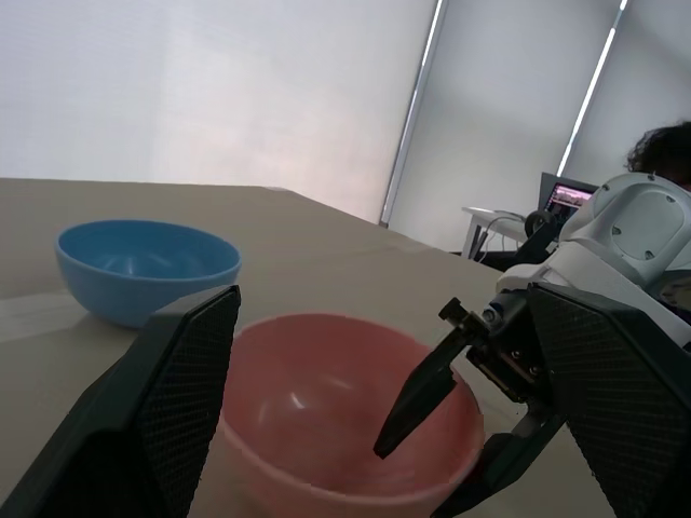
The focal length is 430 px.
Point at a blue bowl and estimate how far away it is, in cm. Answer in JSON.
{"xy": [137, 253], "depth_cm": 37.6}
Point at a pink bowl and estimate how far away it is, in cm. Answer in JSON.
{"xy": [315, 382], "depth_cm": 26.8}
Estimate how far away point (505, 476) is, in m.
0.180
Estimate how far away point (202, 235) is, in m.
0.393
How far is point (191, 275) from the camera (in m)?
0.387
